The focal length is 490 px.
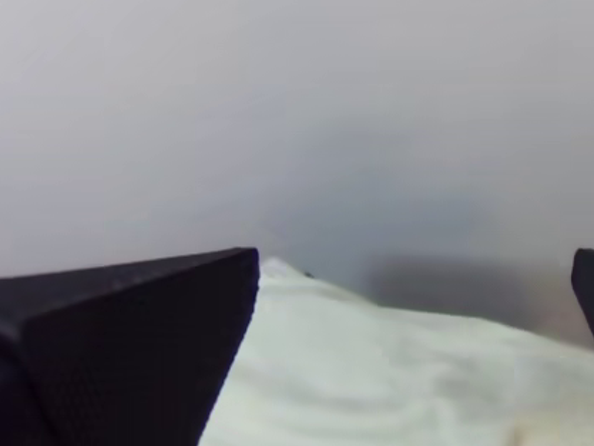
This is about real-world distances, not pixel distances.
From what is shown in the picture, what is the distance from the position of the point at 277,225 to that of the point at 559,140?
0.273 meters

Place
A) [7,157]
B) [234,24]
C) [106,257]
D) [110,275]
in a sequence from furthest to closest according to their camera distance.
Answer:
[106,257] > [7,157] > [234,24] > [110,275]

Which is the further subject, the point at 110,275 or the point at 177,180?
the point at 177,180

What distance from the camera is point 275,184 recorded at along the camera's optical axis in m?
0.419

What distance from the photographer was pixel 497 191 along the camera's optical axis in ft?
1.413

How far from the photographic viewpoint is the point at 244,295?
10.0 cm

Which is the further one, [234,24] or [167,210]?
[167,210]

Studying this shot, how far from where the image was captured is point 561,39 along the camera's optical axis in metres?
0.351

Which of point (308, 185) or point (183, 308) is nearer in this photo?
point (183, 308)

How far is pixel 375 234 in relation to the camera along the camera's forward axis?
0.447 meters

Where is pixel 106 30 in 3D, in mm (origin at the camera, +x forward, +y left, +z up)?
(343, 157, 139)

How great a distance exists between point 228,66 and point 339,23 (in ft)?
0.300

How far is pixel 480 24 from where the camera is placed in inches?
13.60

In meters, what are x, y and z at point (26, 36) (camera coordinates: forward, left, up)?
(0.341, 0.234, 0.136)

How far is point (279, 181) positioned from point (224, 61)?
11.2cm

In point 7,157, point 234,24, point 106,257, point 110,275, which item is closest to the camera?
point 110,275

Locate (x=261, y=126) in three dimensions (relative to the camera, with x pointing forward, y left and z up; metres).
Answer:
(0.390, 0.030, 0.076)

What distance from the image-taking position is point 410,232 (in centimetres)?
44.9

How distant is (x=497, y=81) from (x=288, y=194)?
0.669ft

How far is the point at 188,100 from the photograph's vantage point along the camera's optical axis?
1.235 ft

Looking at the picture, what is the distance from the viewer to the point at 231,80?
368 mm

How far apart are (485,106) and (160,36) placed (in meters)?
0.274

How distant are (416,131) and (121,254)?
29.7cm
